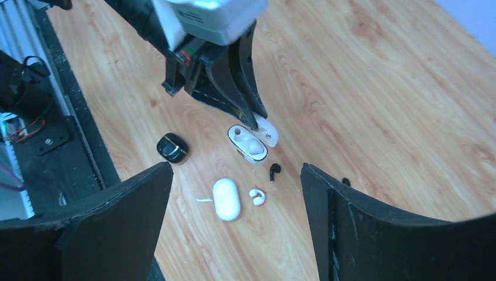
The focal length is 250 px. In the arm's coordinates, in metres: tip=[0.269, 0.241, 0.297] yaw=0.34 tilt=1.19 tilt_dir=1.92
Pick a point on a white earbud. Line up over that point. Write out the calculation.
White earbud: pixel (259, 199)
Where the gripper would land: (250, 201)
Error right in the image ~ 0.015 m
Error up in the image ~ 0.002 m
Image right, in the arm's axes = (cos(yaw), sin(yaw)) = (cos(0.34), sin(0.34)) = (0.943, 0.333)
Image up, in the arm's axes = (-sin(yaw), cos(yaw)) = (-0.333, 0.943)
Move = error right * image right + error up * image up = 0.015 * (0.943, 0.333) + 0.002 * (-0.333, 0.943) = (0.013, 0.007) m
New position = tip + move = (0.269, 0.241) + (0.013, 0.007) = (0.282, 0.248) m
Length of the move = sqrt(0.013**2 + 0.007**2) = 0.015 m
Already lined up (within 0.02 m)? 0.015 < 0.02, so yes
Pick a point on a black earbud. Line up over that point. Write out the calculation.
Black earbud: pixel (274, 168)
Where the gripper would land: (250, 201)
Error right in the image ~ 0.041 m
Error up in the image ~ 0.053 m
Image right, in the arm's axes = (cos(yaw), sin(yaw)) = (cos(0.34), sin(0.34)) = (0.943, 0.333)
Image up, in the arm's axes = (-sin(yaw), cos(yaw)) = (-0.333, 0.943)
Move = error right * image right + error up * image up = 0.041 * (0.943, 0.333) + 0.053 * (-0.333, 0.943) = (0.021, 0.064) m
New position = tip + move = (0.269, 0.241) + (0.021, 0.064) = (0.290, 0.305) m
Length of the move = sqrt(0.021**2 + 0.064**2) = 0.067 m
Already lined up (within 0.02 m)? 0.067 >= 0.02, so no
